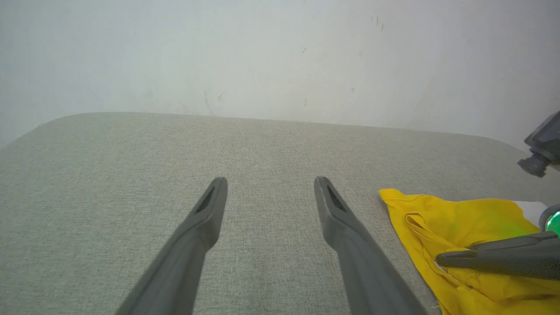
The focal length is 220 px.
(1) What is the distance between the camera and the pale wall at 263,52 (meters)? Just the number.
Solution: 0.521
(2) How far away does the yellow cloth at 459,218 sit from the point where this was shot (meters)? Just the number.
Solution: 0.213
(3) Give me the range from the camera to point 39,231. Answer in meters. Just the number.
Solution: 0.183
